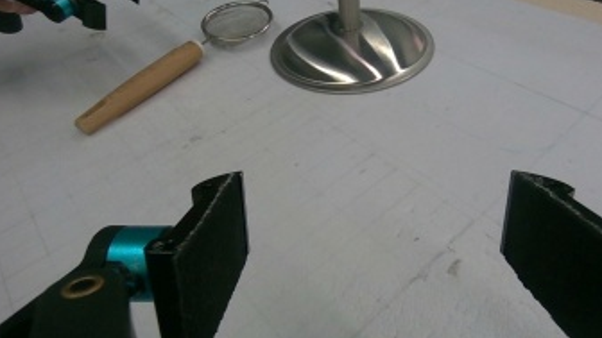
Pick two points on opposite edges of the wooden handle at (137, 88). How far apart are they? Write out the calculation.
Real span ≈ 12.2 cm
Opposite edges: (78, 128), (200, 47)
Apparent span = √((200 − 78)² + (128 − 47)²) = 146 px
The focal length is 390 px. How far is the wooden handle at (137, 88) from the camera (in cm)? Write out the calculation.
Distance = focal length × real span ÷ apparent span = 390 × 12.2 ÷ 146 = 32.6 cm
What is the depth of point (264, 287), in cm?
20.1
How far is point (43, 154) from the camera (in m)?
0.291
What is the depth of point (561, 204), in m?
0.083
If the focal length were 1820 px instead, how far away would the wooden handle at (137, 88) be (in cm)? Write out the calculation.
Distance = focal length × real span ÷ apparent span = 1820 × 12.2 ÷ 146 = 152.1 cm
